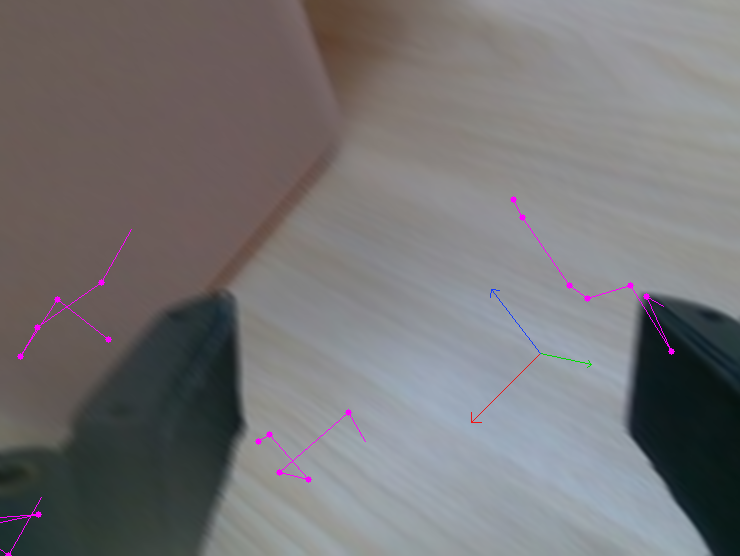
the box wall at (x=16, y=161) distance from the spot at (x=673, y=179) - 17 centimetres
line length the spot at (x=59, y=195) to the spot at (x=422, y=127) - 12 centimetres
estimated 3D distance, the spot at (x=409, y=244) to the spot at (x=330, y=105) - 6 centimetres
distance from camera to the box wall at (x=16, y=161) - 15 centimetres
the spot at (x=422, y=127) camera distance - 23 centimetres
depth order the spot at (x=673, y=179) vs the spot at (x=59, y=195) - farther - the spot at (x=673, y=179)
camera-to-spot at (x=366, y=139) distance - 24 centimetres
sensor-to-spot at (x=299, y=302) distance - 21 centimetres
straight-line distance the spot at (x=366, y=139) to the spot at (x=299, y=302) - 7 centimetres
